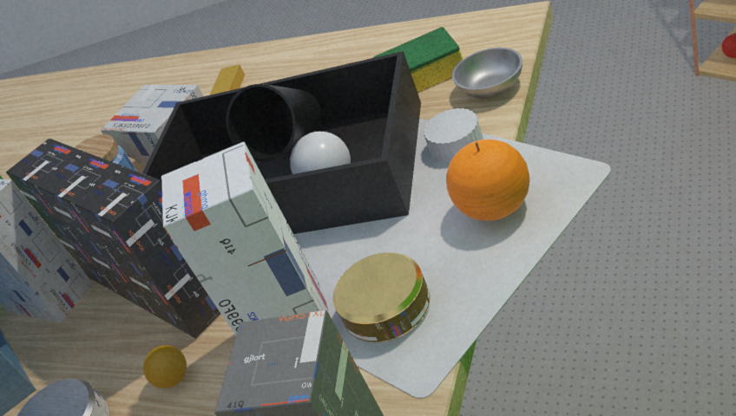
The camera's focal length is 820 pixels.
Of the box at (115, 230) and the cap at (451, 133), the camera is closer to the box.
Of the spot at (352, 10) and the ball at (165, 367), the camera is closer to the ball at (165, 367).
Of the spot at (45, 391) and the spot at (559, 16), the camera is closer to the spot at (45, 391).
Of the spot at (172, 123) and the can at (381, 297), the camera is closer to the can at (381, 297).
